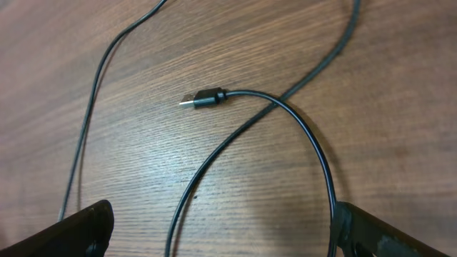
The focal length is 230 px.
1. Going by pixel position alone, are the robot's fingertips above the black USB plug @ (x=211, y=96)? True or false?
False.
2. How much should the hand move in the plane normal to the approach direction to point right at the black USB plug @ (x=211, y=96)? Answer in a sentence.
To center the black USB plug @ (x=211, y=96) on the tool axis, the gripper moves 1.1 cm left and 2.4 cm up.
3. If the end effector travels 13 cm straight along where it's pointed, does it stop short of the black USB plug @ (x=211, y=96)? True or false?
false
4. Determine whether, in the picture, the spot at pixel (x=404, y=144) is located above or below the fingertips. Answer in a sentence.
The spot at pixel (x=404, y=144) appears above the fingertips in the picture.
